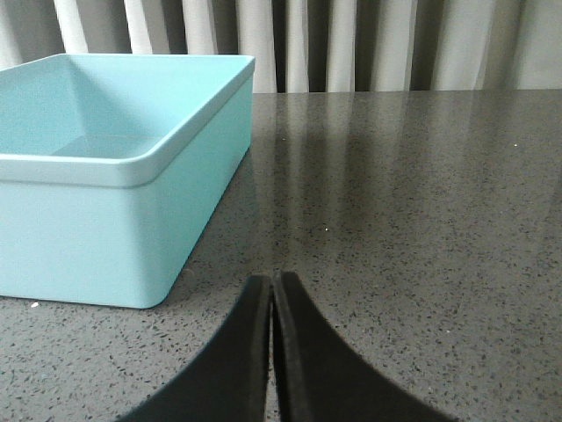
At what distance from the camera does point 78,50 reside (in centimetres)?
72.0

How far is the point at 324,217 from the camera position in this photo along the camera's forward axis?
361mm

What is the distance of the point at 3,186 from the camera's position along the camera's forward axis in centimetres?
21.9

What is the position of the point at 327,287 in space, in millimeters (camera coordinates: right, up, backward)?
(31, -63, -282)

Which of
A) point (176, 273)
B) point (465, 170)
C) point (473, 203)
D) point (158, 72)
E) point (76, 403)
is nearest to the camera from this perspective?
point (76, 403)

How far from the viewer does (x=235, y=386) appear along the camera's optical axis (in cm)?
6.7

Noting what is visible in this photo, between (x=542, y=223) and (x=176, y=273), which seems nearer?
(x=176, y=273)

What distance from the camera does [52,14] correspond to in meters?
0.774

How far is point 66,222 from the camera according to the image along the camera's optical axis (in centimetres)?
22.9

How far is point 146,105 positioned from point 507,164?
0.412 m

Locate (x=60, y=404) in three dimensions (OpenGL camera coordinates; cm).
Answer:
(-10.7, -10.3, -21.0)

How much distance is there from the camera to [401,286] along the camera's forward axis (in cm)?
28.2

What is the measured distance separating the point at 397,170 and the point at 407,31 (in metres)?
0.353

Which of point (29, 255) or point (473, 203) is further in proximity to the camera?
point (473, 203)

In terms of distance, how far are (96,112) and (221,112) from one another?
0.841ft

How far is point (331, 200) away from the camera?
0.388 meters

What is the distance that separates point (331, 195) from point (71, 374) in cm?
25.0

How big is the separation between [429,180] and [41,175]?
1.102 ft

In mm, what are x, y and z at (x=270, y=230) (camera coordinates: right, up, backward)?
(-8, -31, -345)

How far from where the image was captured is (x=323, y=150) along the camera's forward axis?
0.500 meters

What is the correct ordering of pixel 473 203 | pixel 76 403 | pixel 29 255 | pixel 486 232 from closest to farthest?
pixel 76 403
pixel 29 255
pixel 486 232
pixel 473 203

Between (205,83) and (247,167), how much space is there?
0.394 feet

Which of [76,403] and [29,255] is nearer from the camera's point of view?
[76,403]
